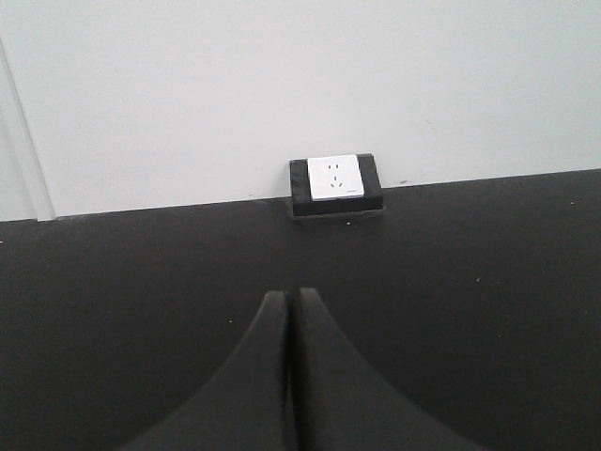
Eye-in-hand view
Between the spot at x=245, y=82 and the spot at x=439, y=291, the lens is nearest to the spot at x=439, y=291.
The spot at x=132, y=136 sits 0.788 m from the camera.
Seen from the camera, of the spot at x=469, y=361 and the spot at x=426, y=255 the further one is the spot at x=426, y=255.
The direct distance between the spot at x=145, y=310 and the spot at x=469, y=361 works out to 0.361 m.
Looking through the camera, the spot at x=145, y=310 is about 0.551 m away.
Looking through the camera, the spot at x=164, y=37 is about 0.725 m away.
